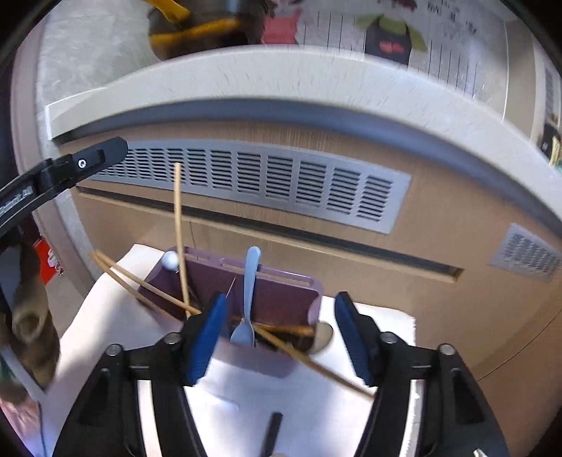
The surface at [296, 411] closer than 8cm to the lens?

no

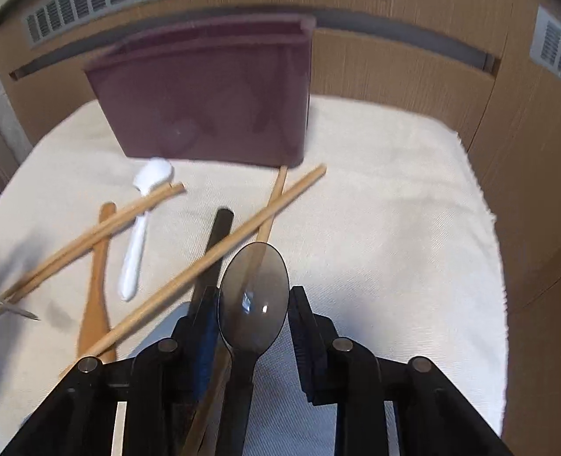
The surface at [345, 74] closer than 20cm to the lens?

no

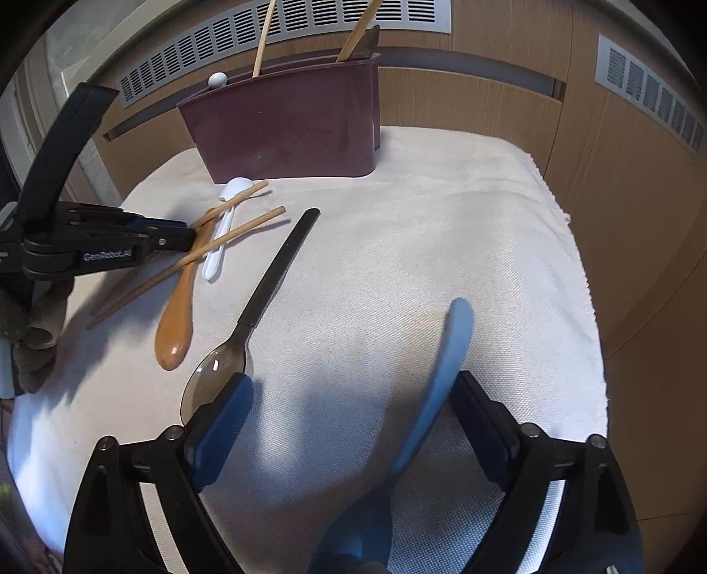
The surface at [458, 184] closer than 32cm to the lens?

yes

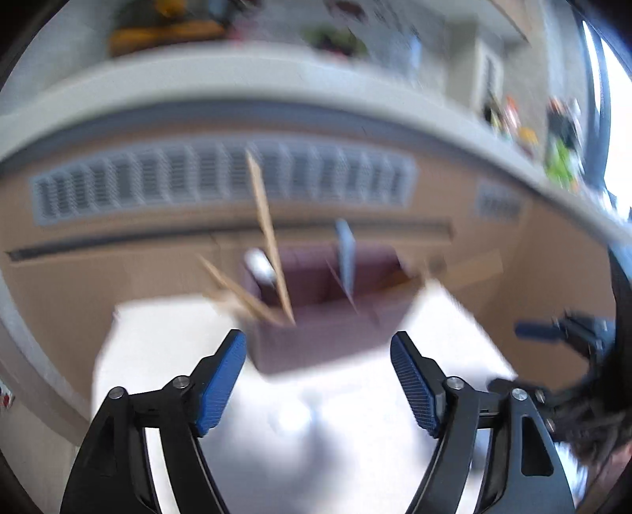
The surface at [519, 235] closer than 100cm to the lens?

yes

